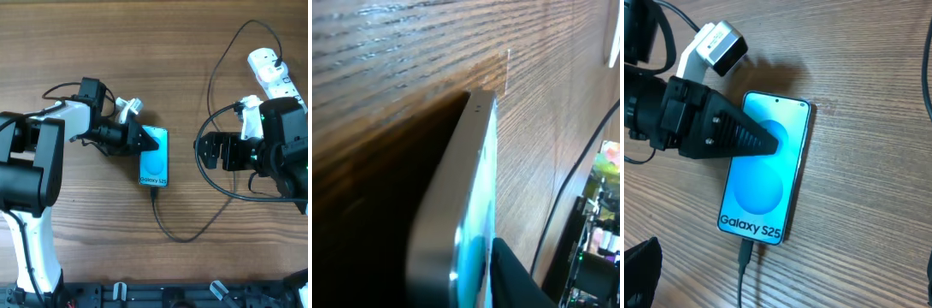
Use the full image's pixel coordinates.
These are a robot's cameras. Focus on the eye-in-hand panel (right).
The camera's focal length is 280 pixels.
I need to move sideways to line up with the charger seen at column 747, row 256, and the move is 0.049 meters to the left.
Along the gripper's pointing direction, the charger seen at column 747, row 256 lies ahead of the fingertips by 0.143 meters.
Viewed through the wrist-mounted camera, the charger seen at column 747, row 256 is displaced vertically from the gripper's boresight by 0.143 meters down.
